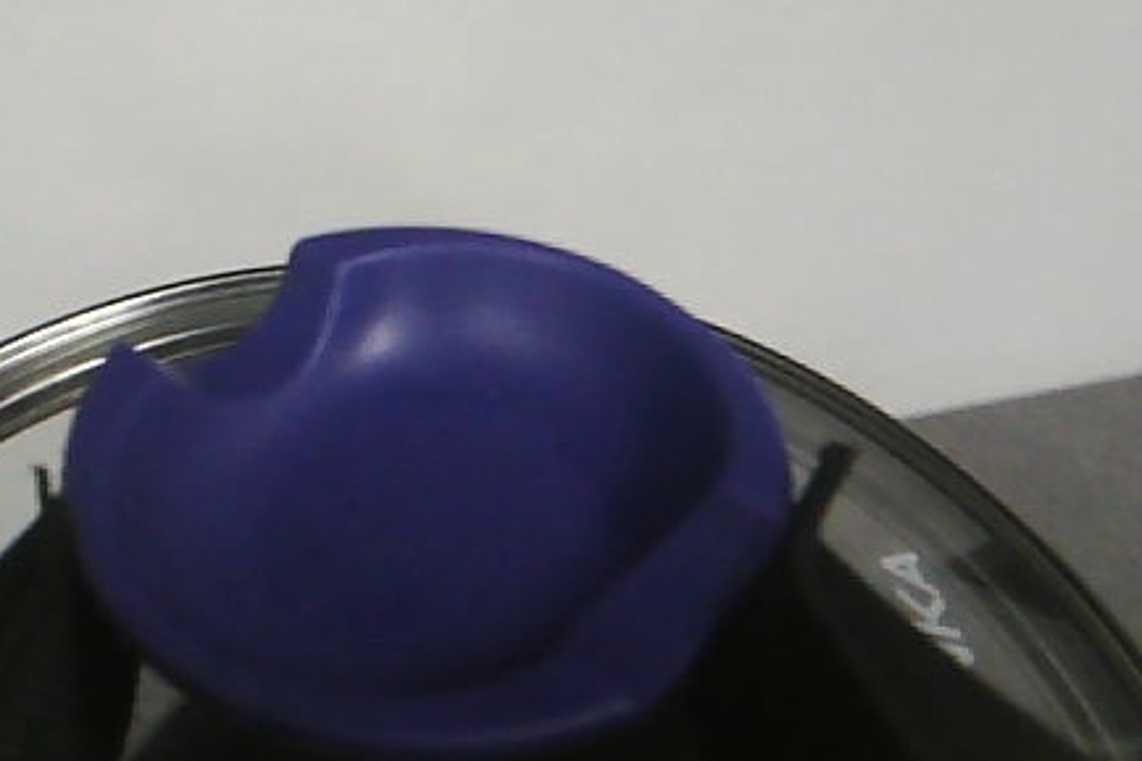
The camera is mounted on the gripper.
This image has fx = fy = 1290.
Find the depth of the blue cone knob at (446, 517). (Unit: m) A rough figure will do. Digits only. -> 0.12
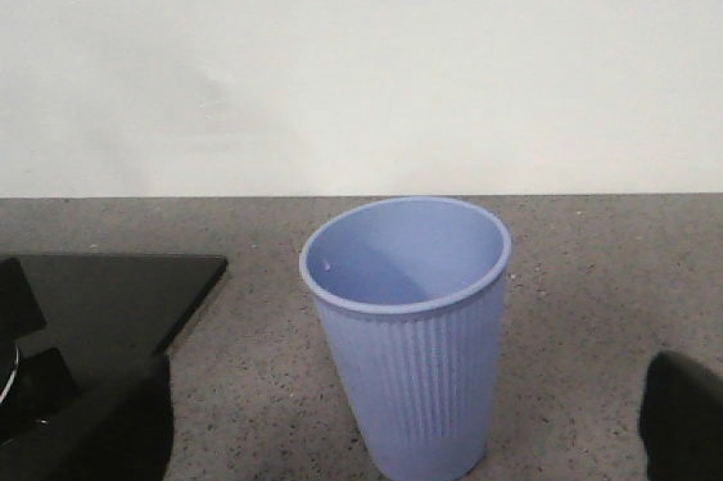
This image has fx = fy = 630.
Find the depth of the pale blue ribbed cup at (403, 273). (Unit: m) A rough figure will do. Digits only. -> 0.29
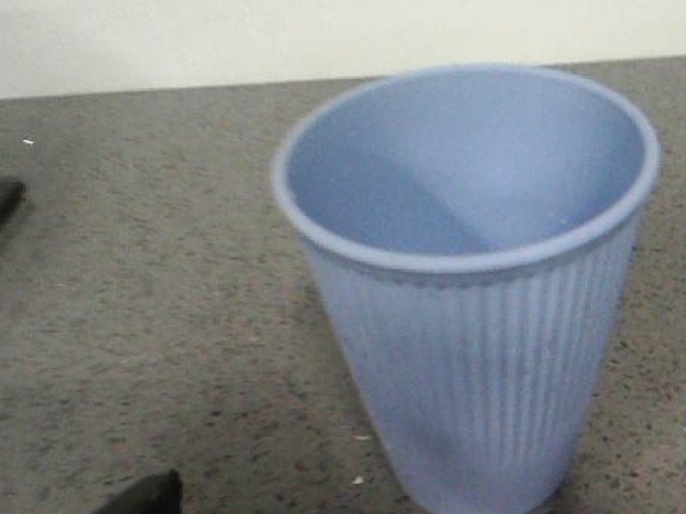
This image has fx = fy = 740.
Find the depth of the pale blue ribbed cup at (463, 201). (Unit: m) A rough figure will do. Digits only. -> 0.21
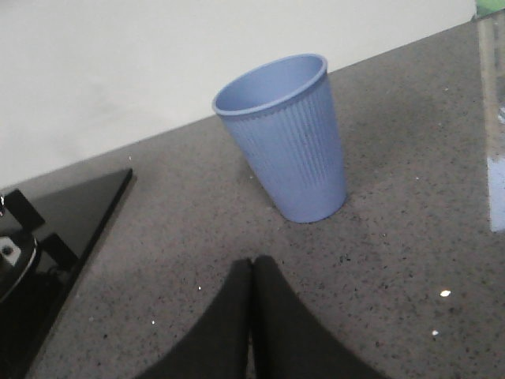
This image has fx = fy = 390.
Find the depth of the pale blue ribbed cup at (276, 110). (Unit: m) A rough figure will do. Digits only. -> 0.23
